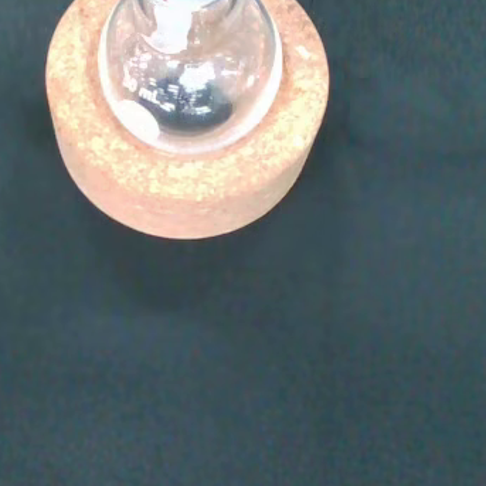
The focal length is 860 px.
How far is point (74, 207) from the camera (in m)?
0.25
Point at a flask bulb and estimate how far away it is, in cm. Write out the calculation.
Pixel: (190, 60)
Edges: (105, 25), (274, 25)
Size in the image = 274 - 105 = 169 px
Actual size ≈ 4.5 cm
Depth = focal length × actual size / size in the image = 860 × 4.5 / 169 = 22.9 cm
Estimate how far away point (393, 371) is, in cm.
24.1
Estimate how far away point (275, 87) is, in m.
0.23
